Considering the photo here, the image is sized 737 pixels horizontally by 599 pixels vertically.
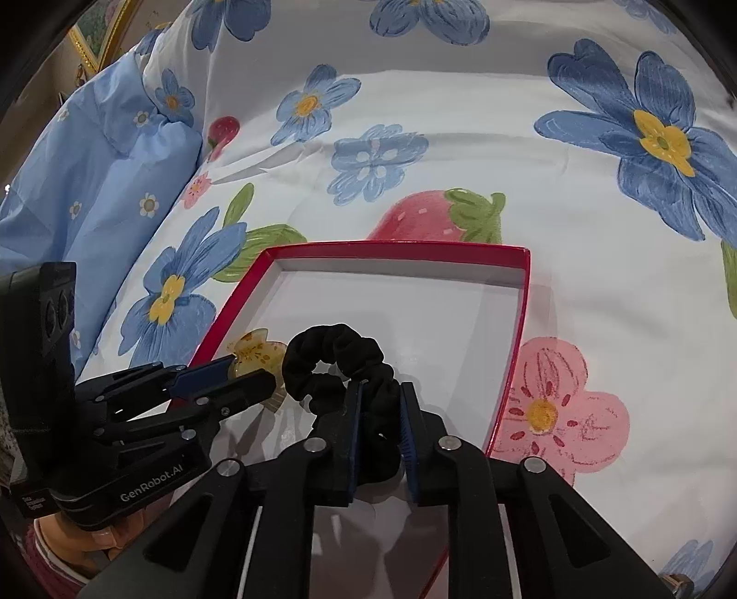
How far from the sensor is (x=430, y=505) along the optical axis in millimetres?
67

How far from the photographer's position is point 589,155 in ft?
0.494

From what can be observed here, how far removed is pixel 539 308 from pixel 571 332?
22 millimetres

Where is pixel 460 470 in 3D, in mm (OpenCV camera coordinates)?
(24, 42, 67)

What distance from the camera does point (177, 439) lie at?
0.087 metres

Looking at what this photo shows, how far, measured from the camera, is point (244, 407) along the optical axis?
5.33 inches

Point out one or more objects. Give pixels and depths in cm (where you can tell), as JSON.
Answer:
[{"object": "clip", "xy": [254, 355], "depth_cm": 17.2}, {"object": "light blue pillow", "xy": [92, 184]}, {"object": "black scrunchie", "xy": [336, 355], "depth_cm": 14.1}]

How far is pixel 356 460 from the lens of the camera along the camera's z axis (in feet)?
0.264

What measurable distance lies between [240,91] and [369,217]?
0.381m

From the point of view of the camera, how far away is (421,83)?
0.235m

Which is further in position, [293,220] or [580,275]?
[293,220]

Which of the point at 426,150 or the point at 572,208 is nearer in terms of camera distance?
the point at 572,208

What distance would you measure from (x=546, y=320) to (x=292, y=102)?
41.6 centimetres

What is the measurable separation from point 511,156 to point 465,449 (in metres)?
0.211

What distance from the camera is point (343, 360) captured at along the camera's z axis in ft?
0.455

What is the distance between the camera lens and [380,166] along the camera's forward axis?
0.248 metres

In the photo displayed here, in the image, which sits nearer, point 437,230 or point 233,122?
point 437,230

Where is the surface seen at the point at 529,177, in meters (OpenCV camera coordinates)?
(0.111, -0.100, 0.164)
